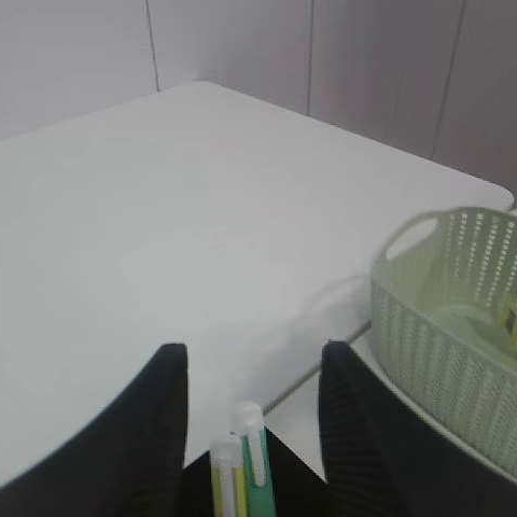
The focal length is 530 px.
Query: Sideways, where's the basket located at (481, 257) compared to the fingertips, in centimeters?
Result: Right 19.4 cm.
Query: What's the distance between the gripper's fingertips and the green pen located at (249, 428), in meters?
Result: 0.139 m.
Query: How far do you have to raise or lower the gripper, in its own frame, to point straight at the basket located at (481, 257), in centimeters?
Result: Down 10.0 cm.
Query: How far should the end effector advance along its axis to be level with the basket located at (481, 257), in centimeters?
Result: 31.1 cm.
